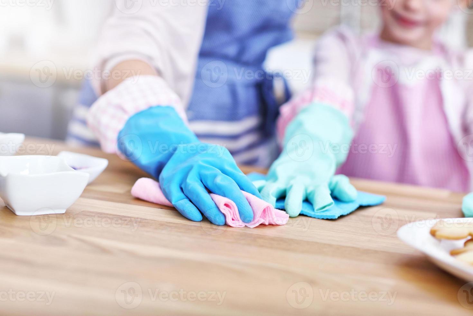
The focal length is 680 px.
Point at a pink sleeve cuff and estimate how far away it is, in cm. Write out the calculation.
Pixel: (128, 107)
Edges: (90, 128), (167, 85)
Span in the image = sqrt((167 - 90)^2 + (128 - 85)^2) = 88 px
Actual span: about 14.3 cm
Depth = focal length * actual span / span in the image = 680 * 14.3 / 88 = 110.5 cm
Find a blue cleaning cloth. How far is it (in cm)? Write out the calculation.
Pixel: (337, 206)
Edges: (249, 179), (381, 203)
Span in the image = sqrt((381 - 249)^2 + (203 - 179)^2) = 134 px
Actual span: about 20.1 cm
Depth = focal length * actual span / span in the image = 680 * 20.1 / 134 = 102.0 cm
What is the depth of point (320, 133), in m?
1.20
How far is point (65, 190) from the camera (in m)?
0.89
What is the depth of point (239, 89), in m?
1.50
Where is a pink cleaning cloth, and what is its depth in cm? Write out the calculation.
Pixel: (221, 202)
Edges: (131, 189), (287, 219)
Span in the image = sqrt((287 - 131)^2 + (219 - 189)^2) = 159 px
Actual span: about 21.6 cm
Depth = focal length * actual span / span in the image = 680 * 21.6 / 159 = 92.4 cm
